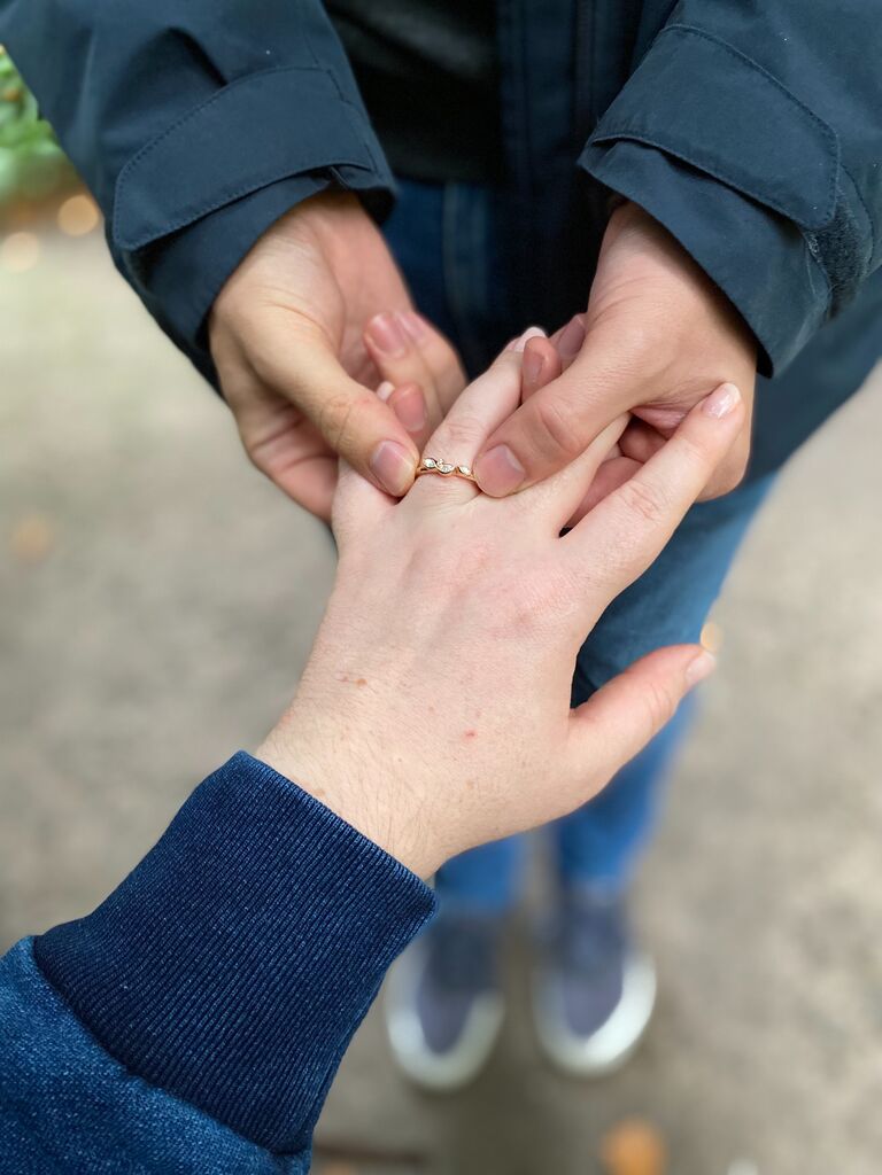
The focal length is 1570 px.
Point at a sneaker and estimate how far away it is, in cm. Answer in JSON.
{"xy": [592, 987], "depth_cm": 176.9}
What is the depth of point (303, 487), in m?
1.265
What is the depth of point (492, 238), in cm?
131.1
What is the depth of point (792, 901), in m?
1.838
